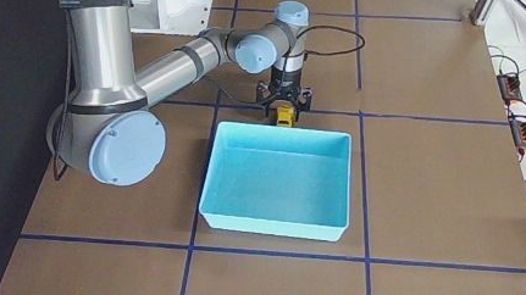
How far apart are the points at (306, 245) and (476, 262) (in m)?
0.378
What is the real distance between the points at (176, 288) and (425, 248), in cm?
56.3
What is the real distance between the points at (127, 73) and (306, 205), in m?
0.576
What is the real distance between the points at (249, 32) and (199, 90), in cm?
38.1
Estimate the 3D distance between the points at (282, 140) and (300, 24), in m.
0.306
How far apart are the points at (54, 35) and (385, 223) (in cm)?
79.5
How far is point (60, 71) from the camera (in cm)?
63.4
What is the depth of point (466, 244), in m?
1.028
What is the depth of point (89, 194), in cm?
109.9
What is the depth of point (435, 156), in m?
1.163
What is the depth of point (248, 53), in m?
0.917
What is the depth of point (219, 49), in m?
0.986
